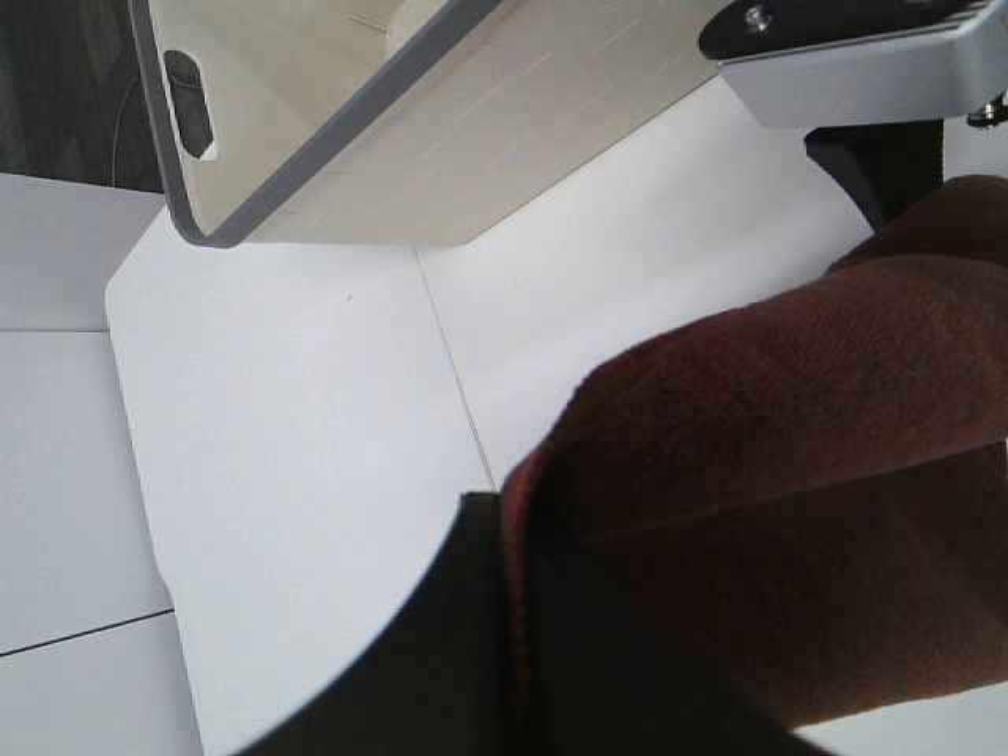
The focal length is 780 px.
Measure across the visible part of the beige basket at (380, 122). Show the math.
Physical size ≈ 31.3 cm
Opposite edges: (153, 122), (641, 122)
Size in the image = 641 − 153 = 488 px
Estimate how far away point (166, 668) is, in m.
0.93
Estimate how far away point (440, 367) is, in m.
0.63
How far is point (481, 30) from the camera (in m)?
0.33
